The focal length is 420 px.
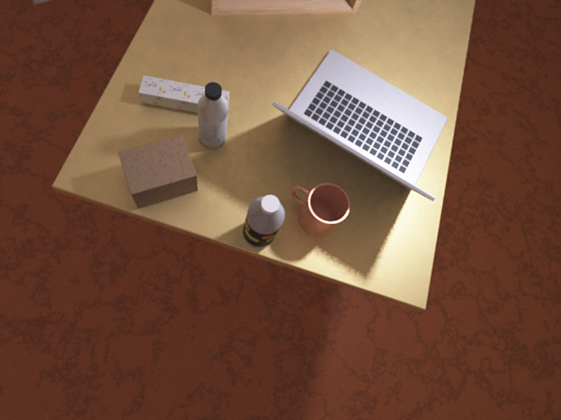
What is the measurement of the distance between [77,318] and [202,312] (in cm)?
46.7

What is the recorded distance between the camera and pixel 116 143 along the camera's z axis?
0.860m

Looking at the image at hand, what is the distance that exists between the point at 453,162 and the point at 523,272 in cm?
61.5

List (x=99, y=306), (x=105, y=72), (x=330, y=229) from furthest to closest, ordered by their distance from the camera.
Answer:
(x=105, y=72), (x=99, y=306), (x=330, y=229)

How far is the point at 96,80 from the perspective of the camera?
1934mm

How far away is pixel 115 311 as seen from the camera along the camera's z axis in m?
1.621

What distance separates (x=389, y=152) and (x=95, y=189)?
629mm

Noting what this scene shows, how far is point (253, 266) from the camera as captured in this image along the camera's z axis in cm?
176.7

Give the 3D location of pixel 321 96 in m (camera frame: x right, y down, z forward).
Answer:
(0.095, -0.262, 0.965)

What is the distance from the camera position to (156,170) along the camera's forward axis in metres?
0.772

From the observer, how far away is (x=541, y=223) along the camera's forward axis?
207.0 cm

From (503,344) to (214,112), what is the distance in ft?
5.620

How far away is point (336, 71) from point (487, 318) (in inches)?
56.07

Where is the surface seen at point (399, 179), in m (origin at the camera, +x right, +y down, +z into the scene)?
(0.208, -0.053, 0.732)

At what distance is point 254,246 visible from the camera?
821mm

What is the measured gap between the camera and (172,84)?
34.83 inches

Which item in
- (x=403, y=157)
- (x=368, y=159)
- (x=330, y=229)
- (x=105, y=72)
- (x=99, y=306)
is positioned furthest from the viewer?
(x=105, y=72)

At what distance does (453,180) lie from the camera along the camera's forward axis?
81.53 inches

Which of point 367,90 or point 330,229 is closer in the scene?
point 330,229

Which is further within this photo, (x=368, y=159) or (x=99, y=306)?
(x=99, y=306)

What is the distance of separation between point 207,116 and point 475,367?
163.0 cm

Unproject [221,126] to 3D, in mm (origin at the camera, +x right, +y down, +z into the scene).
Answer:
(-115, -163, 811)
